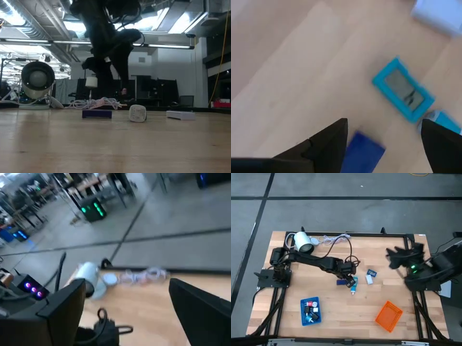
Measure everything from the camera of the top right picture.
The navy block at [361, 157] lies to the gripper's left.
For the fingertips to be even with the navy block at [361, 157], the arm must advance 0.038m.
Viewed through the wrist-mounted camera, the navy block at [361, 157] is displaced vertically from the gripper's boresight by 0.056m down.
